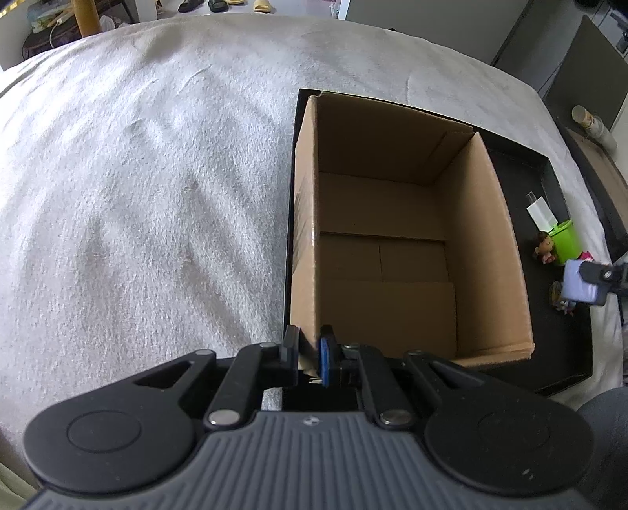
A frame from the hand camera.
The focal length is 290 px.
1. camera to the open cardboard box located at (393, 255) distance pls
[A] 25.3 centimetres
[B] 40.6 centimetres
[A] 25.3 centimetres
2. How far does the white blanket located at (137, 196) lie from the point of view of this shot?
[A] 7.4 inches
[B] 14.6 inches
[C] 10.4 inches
[C] 10.4 inches
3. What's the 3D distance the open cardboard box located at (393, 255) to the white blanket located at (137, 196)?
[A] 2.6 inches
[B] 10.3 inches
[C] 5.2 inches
[B] 10.3 inches
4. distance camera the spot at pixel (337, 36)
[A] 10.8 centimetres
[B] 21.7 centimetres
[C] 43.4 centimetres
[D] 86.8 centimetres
[C] 43.4 centimetres
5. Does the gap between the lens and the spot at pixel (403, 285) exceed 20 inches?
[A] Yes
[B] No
[B] No
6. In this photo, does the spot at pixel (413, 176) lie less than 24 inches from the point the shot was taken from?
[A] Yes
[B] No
[A] Yes
